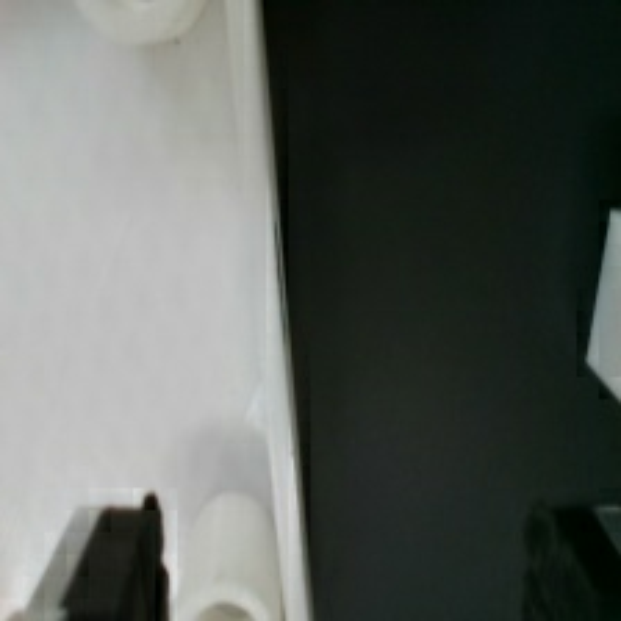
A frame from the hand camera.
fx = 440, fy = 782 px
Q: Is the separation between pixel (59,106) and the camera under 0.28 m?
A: yes
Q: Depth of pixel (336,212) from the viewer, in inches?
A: The camera is 5.4 in from pixel (336,212).
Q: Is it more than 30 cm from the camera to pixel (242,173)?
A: no
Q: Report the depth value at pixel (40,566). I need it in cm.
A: Around 15.1 cm.
